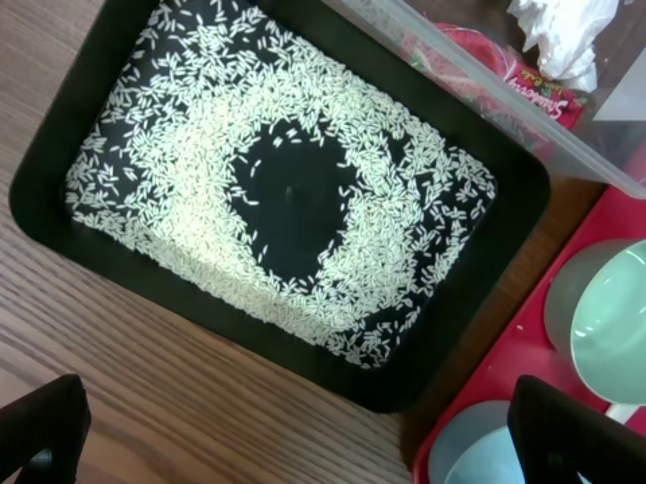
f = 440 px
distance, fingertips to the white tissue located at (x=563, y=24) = 26.8cm
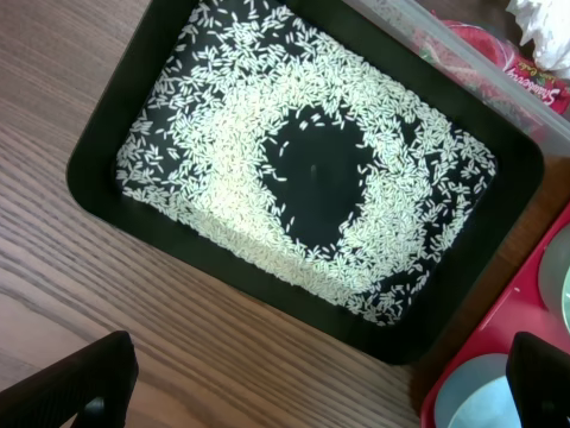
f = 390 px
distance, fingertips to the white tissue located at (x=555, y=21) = 26.8cm
